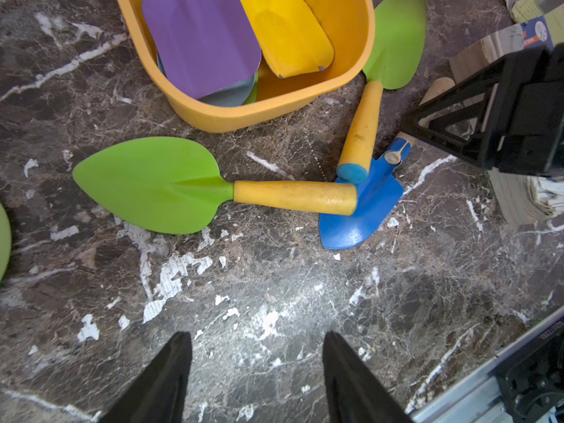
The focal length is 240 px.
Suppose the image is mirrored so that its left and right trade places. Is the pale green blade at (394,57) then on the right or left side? left
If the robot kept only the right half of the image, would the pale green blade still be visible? yes
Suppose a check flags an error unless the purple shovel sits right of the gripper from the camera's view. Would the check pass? no
